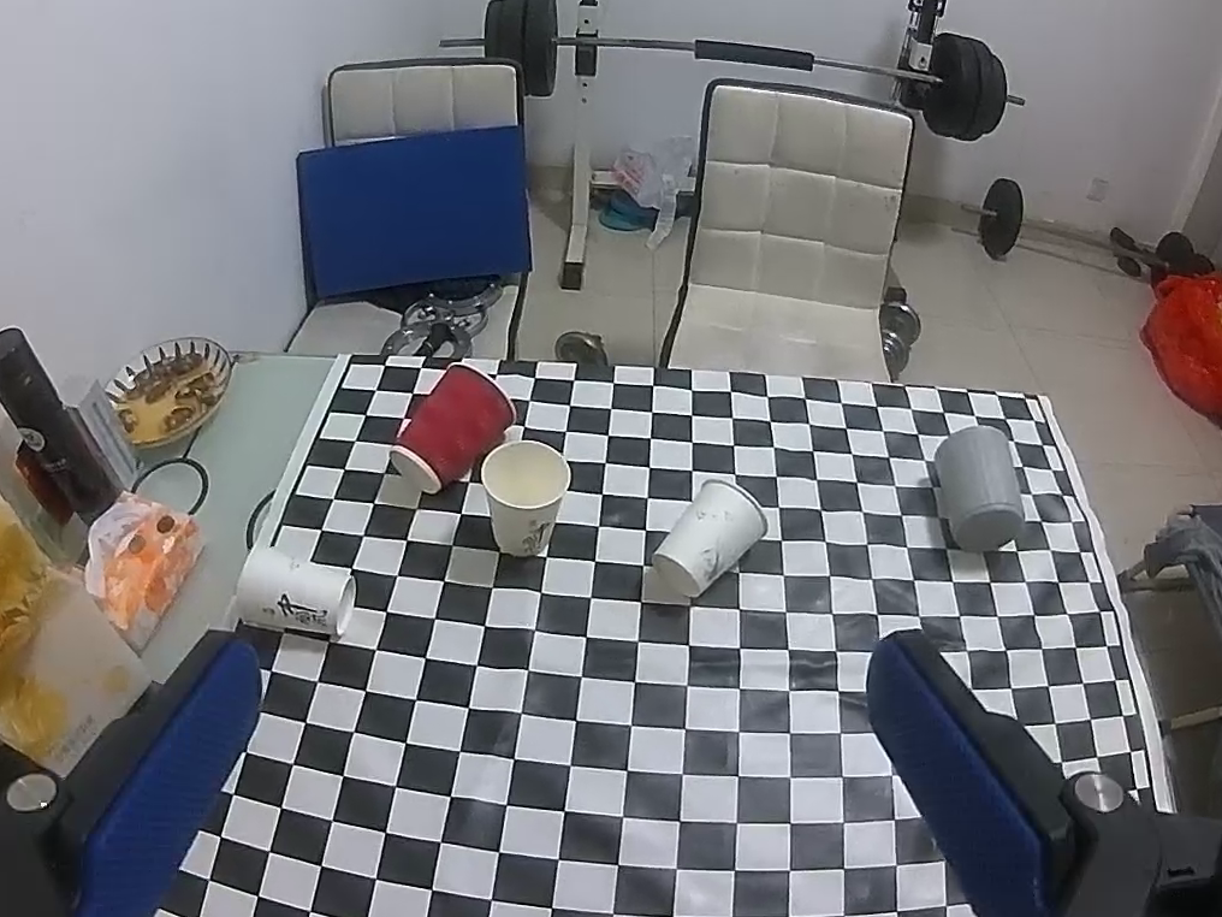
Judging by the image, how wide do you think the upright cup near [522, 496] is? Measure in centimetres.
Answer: 7.0 cm or so.
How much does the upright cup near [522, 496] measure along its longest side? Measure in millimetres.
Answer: Probably 102 mm.
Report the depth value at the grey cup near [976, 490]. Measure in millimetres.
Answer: Estimated at 630 mm.
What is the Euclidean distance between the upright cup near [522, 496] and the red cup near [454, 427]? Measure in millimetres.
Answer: My estimate is 122 mm.
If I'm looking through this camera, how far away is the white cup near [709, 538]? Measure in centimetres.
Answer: Estimated at 61.5 cm.
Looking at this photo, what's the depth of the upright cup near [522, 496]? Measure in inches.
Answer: Its depth is about 24.5 in.
